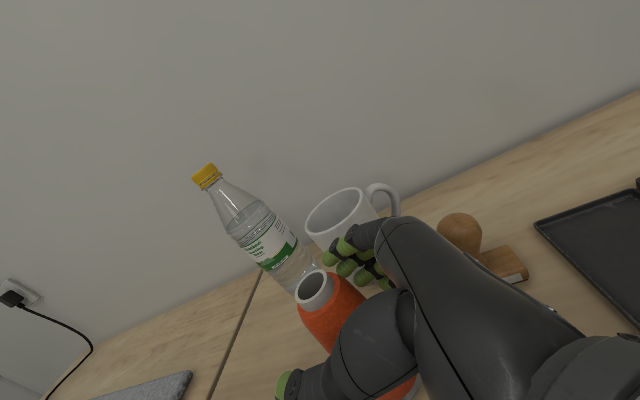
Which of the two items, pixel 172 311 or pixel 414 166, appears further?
pixel 172 311

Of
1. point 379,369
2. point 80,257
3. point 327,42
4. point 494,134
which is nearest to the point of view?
point 379,369

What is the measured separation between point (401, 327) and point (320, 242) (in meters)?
0.186

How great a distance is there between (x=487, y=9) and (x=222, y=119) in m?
0.345

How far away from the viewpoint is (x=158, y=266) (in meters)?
0.548

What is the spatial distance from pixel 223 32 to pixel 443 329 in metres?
0.369

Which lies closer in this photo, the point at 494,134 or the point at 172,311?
the point at 494,134

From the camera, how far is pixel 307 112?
1.117 feet

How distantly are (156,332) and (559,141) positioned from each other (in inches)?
31.54

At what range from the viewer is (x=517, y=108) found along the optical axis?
12.13 inches

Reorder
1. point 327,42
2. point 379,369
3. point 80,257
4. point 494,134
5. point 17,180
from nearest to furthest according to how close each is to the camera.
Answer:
point 379,369, point 327,42, point 494,134, point 17,180, point 80,257

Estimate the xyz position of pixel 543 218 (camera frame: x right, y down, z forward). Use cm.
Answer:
(20.8, 1.7, 23.1)

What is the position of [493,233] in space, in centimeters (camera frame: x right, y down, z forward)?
(17.5, 3.4, 25.0)

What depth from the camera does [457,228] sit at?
7.35 inches

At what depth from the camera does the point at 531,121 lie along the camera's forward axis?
1.029ft

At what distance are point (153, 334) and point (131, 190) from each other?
349 millimetres

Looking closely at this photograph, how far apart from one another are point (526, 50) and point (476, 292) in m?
0.338

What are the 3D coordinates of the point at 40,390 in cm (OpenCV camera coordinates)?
(-120.8, 82.3, 107.2)

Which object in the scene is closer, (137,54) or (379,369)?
(379,369)

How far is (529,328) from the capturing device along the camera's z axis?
0.201 feet

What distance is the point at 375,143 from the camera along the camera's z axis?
35.1 centimetres

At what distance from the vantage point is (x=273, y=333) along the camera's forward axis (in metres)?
0.330

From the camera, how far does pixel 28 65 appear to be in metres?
0.353
